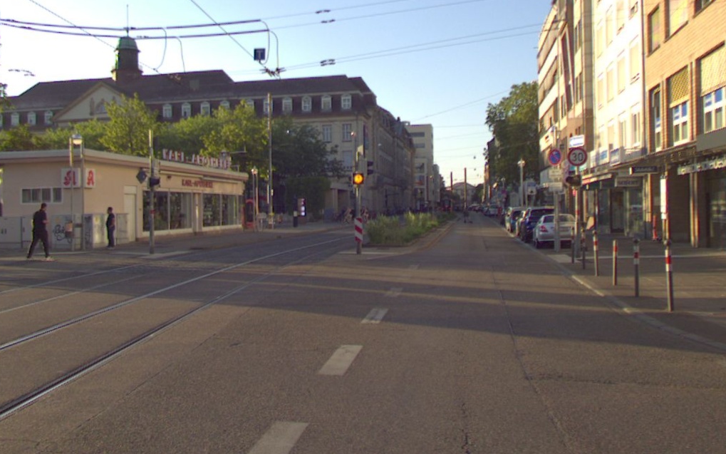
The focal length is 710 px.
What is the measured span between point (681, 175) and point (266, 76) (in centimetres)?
1597

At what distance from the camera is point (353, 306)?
11617mm

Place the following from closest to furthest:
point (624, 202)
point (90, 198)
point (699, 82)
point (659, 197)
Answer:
point (699, 82) → point (90, 198) → point (659, 197) → point (624, 202)

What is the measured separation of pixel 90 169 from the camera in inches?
1153

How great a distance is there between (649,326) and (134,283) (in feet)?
35.1

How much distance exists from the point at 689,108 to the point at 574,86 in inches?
963

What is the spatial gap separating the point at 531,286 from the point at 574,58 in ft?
123

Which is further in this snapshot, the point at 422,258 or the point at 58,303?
the point at 422,258

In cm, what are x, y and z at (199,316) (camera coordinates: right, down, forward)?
(-242, 129, 1034)

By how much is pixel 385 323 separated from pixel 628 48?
3009 centimetres

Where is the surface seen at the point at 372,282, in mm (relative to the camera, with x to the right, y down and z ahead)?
(183, 1200, 16096)

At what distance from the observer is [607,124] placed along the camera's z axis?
135 ft

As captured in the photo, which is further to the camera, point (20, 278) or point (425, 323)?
point (20, 278)

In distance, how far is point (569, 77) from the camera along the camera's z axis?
164ft

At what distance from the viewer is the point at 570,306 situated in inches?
476

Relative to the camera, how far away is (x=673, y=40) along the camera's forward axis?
27.7 m

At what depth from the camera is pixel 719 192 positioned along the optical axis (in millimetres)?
25351

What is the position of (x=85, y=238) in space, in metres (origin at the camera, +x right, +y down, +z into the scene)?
(-11.49, 0.47, 28.42)

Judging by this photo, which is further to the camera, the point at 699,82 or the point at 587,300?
the point at 699,82

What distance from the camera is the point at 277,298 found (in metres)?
12.8

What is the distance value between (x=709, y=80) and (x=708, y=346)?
1840 centimetres

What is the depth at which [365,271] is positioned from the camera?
62.8ft

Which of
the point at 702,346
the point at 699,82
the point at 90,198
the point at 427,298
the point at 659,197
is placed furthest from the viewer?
the point at 659,197
